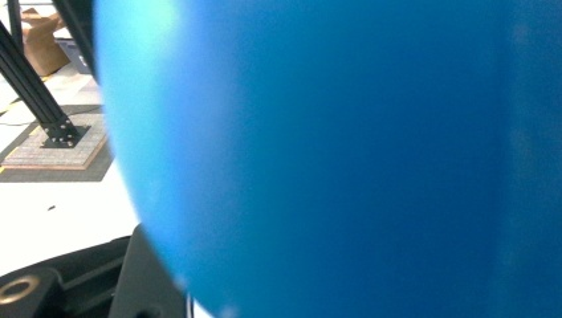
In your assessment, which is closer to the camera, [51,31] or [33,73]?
[33,73]

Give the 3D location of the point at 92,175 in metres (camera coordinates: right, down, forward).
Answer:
(-0.871, 0.079, 1.323)

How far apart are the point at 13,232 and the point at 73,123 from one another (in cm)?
69.0

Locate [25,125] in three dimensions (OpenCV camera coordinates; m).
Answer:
(-1.407, -0.185, 1.579)

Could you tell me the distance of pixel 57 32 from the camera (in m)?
1.93

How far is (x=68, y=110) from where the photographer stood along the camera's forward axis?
169.9 cm

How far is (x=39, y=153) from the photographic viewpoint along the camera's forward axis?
1418 mm

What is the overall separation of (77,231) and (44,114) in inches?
24.36

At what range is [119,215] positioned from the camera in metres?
1.16

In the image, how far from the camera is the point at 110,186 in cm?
127.5

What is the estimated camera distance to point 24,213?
1168 millimetres

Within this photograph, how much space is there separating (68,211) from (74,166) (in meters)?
0.26

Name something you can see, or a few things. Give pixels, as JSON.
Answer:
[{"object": "blue bottle", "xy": [345, 159]}]

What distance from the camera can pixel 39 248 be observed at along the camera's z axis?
106.0cm

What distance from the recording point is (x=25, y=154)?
1415 millimetres

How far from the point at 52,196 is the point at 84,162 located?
0.662 ft

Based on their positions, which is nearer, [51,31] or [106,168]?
[106,168]
